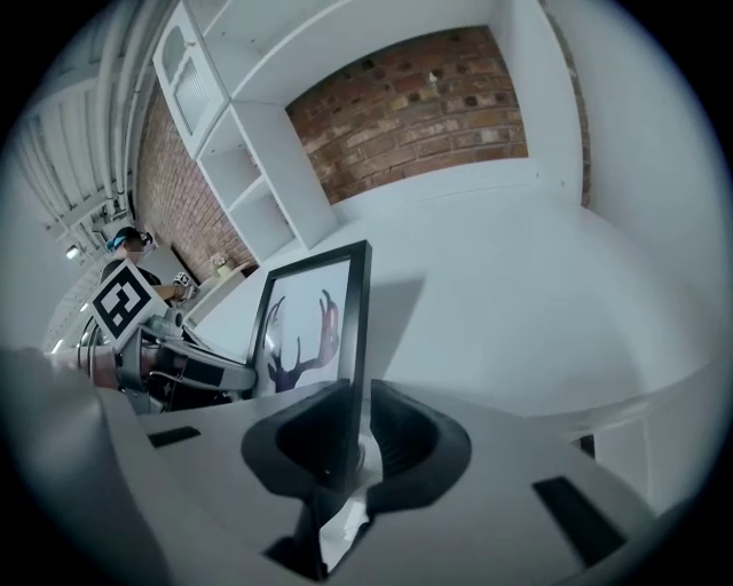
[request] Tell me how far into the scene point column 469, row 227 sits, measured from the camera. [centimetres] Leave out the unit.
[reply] 25.5
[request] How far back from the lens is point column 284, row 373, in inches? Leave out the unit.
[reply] 5.6
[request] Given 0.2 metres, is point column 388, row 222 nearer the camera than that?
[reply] no
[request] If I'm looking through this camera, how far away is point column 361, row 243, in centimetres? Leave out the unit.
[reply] 14.8
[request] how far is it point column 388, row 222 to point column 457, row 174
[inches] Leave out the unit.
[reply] 11.1
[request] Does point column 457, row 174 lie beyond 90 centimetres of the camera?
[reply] no
